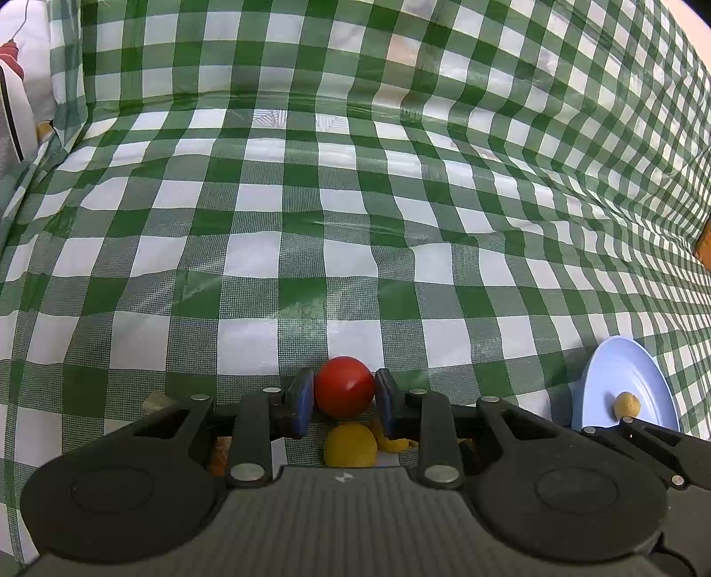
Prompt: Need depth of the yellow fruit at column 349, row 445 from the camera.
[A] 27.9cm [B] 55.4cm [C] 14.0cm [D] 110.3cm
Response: C

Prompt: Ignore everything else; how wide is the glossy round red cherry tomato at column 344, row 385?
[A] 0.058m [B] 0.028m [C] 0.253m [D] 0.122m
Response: B

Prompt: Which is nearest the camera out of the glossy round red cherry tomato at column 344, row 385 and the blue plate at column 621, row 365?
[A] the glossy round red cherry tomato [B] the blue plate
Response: A

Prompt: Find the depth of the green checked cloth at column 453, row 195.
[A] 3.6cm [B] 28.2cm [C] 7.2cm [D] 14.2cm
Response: B

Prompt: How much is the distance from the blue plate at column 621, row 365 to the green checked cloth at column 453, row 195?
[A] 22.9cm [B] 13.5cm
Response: A

